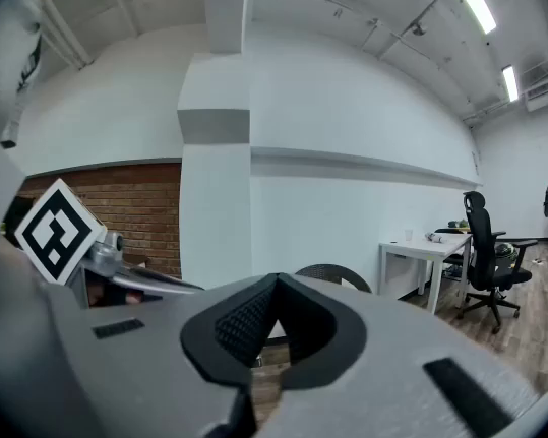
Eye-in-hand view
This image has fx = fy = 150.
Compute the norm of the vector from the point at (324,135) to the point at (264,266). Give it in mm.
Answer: 1044 millimeters
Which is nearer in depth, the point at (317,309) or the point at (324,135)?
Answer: the point at (317,309)
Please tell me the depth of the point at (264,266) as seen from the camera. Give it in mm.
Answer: 1086 millimeters
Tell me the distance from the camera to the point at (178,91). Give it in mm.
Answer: 813 millimeters
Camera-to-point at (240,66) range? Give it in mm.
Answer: 687 millimeters
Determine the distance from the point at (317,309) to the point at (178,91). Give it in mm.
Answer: 1439 millimeters
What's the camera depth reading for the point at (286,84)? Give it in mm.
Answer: 923 millimeters
